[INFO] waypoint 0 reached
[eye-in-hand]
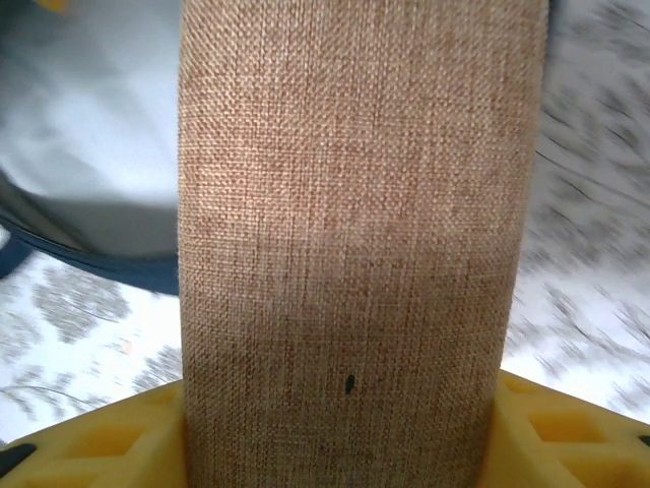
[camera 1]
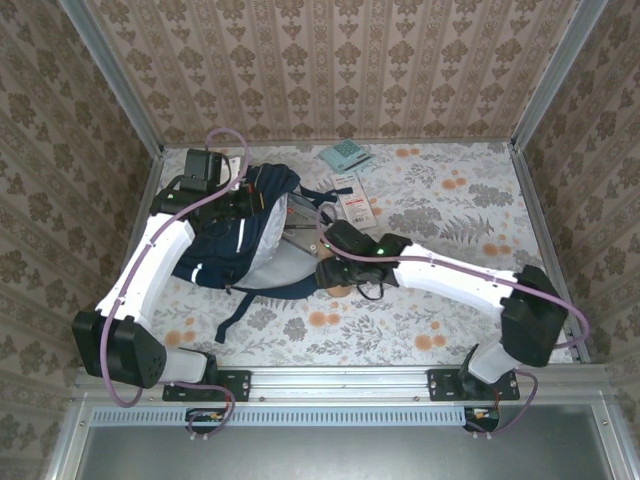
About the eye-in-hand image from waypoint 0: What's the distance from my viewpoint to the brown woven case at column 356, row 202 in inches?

2.4 inches

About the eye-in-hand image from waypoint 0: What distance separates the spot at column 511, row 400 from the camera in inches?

2.9 inches

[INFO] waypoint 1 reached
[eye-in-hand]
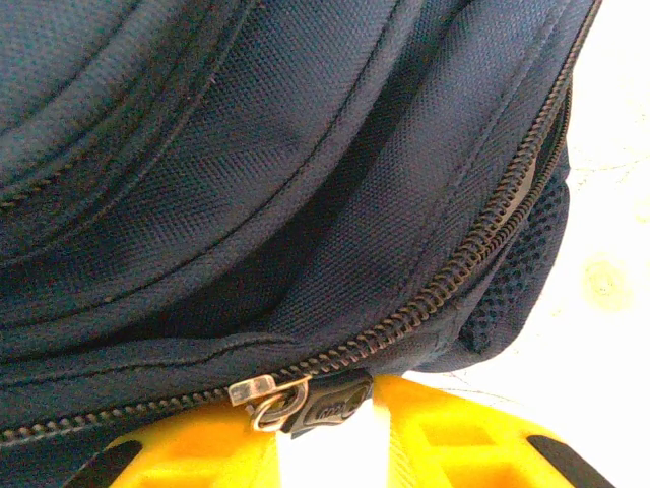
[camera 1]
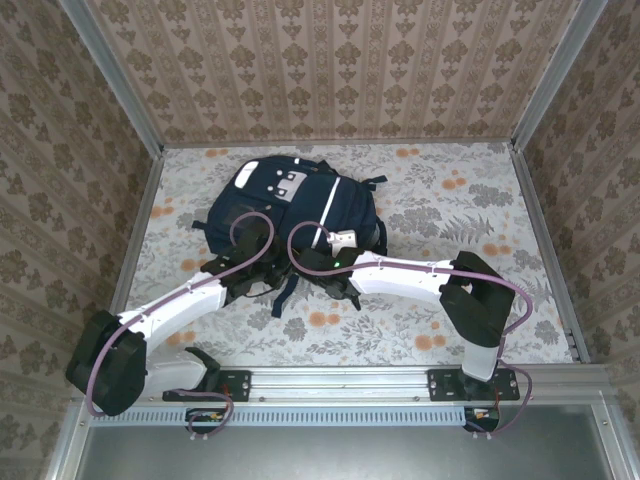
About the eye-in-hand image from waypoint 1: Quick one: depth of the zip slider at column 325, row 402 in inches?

3.2 inches

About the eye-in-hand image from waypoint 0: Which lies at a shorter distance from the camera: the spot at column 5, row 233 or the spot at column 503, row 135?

The spot at column 503, row 135

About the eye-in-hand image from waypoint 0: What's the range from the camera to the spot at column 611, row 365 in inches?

7.1 inches

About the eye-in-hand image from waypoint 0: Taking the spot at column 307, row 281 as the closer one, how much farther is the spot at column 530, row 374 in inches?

4.9 inches

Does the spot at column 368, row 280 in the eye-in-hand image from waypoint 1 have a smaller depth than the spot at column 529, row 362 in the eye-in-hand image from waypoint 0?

Yes

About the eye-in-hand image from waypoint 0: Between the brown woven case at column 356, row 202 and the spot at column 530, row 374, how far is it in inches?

6.7 inches

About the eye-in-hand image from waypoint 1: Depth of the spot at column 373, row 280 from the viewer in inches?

2.8 inches

